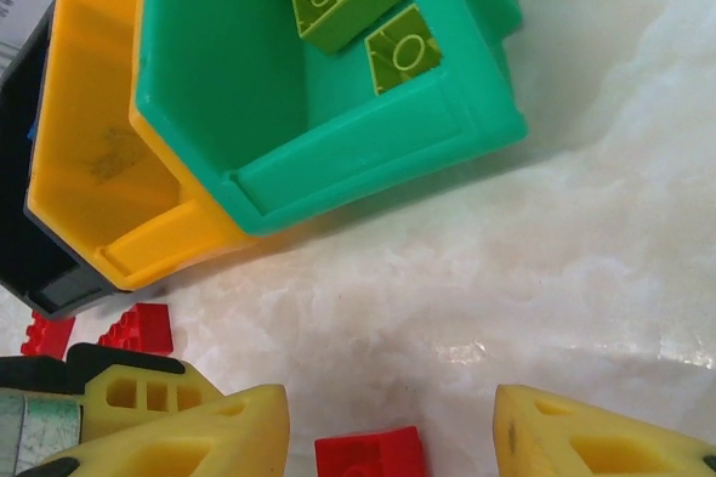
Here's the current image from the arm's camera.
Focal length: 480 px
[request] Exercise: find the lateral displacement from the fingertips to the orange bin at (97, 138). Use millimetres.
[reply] left: 166 mm
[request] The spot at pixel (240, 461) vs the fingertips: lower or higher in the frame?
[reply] lower
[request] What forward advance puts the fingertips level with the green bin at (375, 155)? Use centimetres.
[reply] ~8.1 cm
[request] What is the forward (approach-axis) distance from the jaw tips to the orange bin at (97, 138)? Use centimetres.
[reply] ~19.8 cm
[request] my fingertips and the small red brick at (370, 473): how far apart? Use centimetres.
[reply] ~7.1 cm
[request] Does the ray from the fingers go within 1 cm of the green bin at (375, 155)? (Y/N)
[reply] N
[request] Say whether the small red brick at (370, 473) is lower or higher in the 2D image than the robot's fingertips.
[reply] lower
